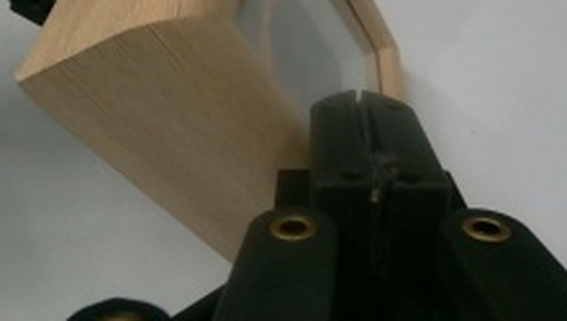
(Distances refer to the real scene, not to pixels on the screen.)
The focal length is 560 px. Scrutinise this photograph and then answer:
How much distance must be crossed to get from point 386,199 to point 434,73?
6.64 inches

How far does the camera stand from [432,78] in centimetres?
23.1

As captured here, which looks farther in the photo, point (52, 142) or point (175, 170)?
point (52, 142)

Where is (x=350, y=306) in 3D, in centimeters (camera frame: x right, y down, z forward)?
(1.0, 2.1, 8.2)

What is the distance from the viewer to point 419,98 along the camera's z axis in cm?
22.5

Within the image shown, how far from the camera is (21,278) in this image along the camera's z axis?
19.2 cm

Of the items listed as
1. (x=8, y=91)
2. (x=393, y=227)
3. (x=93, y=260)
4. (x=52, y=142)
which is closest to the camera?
(x=393, y=227)

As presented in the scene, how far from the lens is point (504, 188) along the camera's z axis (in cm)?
19.3

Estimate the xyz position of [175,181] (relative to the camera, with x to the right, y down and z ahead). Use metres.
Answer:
(-0.019, 0.004, 0.102)

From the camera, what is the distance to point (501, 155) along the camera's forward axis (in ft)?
0.664

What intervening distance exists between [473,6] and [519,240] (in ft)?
0.706

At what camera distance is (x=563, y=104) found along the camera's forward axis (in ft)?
0.702

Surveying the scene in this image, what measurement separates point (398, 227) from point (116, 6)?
0.052 metres

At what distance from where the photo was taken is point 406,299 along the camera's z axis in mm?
82

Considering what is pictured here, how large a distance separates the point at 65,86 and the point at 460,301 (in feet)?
0.205

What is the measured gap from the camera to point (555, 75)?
22.4 cm

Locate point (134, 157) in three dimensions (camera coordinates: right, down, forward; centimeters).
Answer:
(-2.5, -0.1, 9.6)

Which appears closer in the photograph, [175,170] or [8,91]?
[175,170]

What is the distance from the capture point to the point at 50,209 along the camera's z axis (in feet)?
0.687

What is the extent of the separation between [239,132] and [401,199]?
30mm

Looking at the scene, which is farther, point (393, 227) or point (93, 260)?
point (93, 260)

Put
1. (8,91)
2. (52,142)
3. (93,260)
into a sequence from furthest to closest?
(8,91), (52,142), (93,260)

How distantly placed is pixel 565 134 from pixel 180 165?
16.3 centimetres
